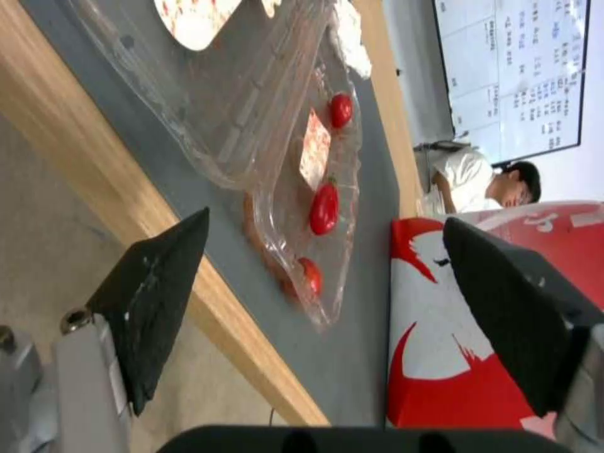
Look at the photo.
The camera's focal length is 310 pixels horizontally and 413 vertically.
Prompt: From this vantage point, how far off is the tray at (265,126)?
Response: About 204 mm.

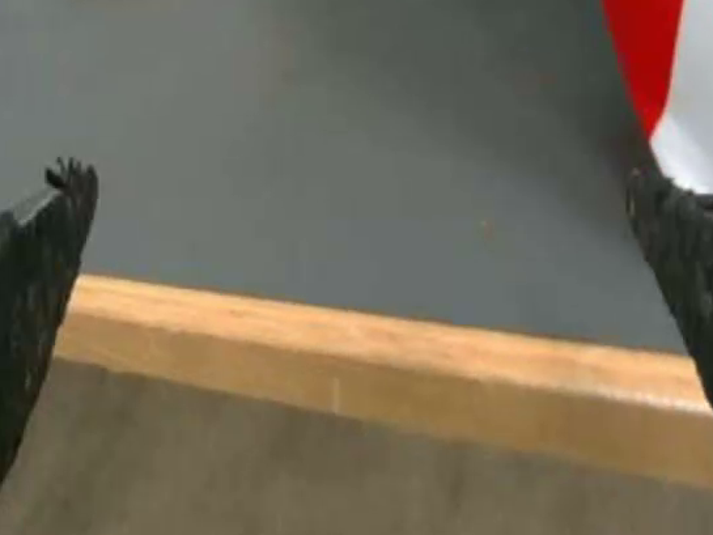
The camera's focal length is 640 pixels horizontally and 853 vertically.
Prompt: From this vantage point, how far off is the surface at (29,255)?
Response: About 98 mm.

